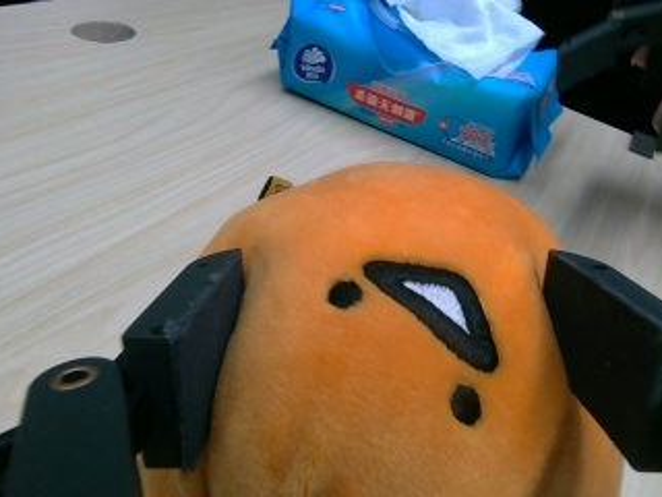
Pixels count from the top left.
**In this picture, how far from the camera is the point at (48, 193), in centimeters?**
24.1 cm

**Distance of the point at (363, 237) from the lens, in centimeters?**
8.9 cm

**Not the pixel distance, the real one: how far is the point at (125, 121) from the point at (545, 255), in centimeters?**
28.1 cm

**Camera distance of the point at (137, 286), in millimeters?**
205 mm

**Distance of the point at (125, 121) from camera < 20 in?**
yep

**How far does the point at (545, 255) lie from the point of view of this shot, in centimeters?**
11.1 cm

